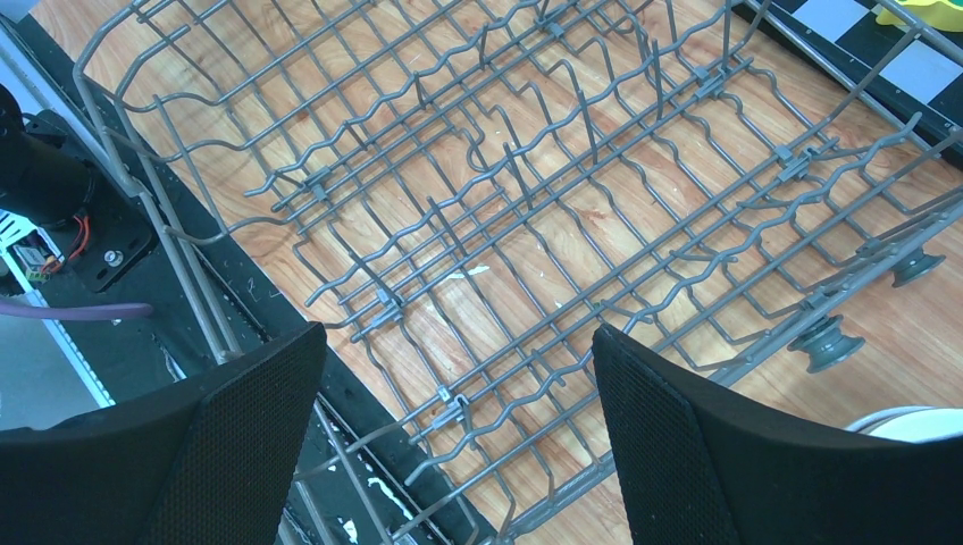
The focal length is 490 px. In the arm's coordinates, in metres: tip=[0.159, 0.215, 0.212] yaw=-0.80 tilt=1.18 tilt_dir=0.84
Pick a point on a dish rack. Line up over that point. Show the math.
Dish rack: at (700, 256)
Where the gripper would land: (515, 383)
Error right in the image: about 0.129 m
Error up in the image: about 0.084 m
Image right, in the arm's axes = (cos(yaw), sin(yaw)) = (cos(-0.80), sin(-0.80)) = (0.697, -0.717)
Image up, in the arm's axes = (-sin(yaw), cos(yaw)) = (0.717, 0.697)
Move = error right * image right + error up * image up = 0.129 * (0.697, -0.717) + 0.084 * (0.717, 0.697) = (0.150, -0.034) m
Target = tip + move = (0.159, 0.215) + (0.150, -0.034) = (0.309, 0.181) m
Distance to move = sqrt(0.150^2 + (-0.034)^2) = 0.154 m
Lined up before moving (within 0.02 m)? 0.154 >= 0.02, so no
